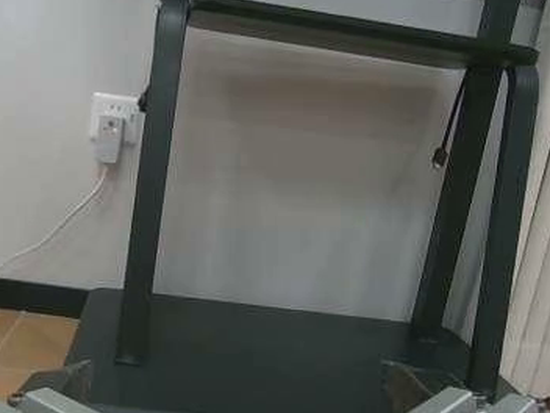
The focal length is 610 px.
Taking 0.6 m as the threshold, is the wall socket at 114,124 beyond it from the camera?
yes
